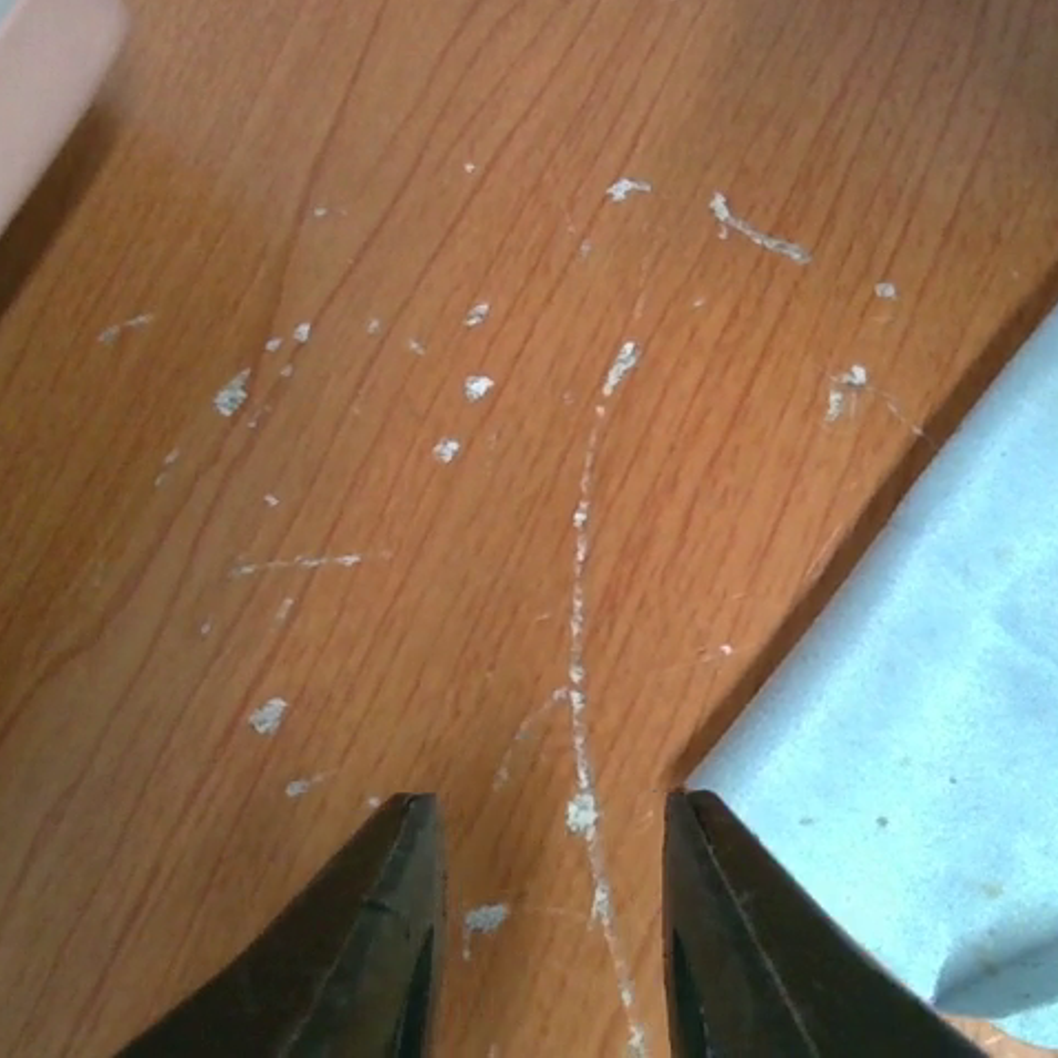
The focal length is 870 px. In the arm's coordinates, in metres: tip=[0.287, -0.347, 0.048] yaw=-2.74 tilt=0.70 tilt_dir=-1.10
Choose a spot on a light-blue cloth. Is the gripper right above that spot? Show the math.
Light-blue cloth: pixel (997, 760)
Where the gripper would land: (568, 824)
Gap right in the image ~ 0.064 m
Gap up in the image ~ 0.009 m
Image right, in the arm's axes = (cos(yaw), sin(yaw)) = (cos(-2.74), sin(-2.74)) = (-0.920, -0.391)
Image up, in the arm's axes = (-sin(yaw), cos(yaw)) = (0.391, -0.920)
Move = gap right * image right + gap up * image up = 0.064 * (-0.920, -0.391) + 0.009 * (0.391, -0.920) = (-0.055, -0.033) m
Goal = tip + move = (0.287, -0.347) + (-0.055, -0.033) = (0.232, -0.380) m
Distance to move = sqrt((-0.055)**2 + (-0.033)**2) = 0.064 m
Lined up (within 0.02 m)? 0.064 >= 0.02, so no
